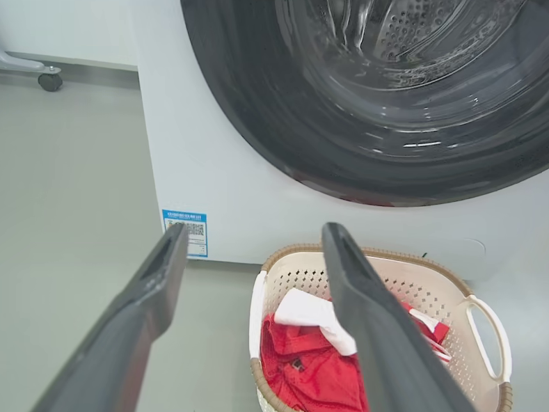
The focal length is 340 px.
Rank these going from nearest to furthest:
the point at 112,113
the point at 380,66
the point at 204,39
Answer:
the point at 204,39, the point at 380,66, the point at 112,113

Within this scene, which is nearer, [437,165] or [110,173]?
[437,165]

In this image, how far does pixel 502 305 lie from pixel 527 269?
148 mm

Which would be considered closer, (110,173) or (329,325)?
(329,325)

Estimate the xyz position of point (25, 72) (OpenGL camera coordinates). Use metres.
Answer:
(-0.825, 0.447, -1.075)

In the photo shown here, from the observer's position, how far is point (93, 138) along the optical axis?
0.866 m

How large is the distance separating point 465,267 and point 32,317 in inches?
29.55

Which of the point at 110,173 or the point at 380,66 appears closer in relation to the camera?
the point at 380,66

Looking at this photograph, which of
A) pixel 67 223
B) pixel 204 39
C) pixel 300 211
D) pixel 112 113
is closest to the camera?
pixel 204 39

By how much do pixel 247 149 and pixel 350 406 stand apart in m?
0.361

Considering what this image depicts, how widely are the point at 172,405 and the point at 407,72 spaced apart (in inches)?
21.04

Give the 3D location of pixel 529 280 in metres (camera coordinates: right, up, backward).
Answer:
(0.548, -0.160, -0.742)

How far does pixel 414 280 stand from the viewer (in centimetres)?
52.6

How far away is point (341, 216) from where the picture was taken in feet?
1.743

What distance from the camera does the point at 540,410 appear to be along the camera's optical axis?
537mm

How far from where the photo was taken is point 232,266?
643mm

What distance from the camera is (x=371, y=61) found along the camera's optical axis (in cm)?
41.2

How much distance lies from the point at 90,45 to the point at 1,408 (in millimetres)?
1045

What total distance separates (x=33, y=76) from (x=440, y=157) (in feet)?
4.055

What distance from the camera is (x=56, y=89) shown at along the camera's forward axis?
1.031m

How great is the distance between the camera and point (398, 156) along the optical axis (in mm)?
436

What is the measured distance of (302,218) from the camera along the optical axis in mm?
534

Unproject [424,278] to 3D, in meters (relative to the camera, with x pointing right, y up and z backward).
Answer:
(0.225, -0.108, -0.519)
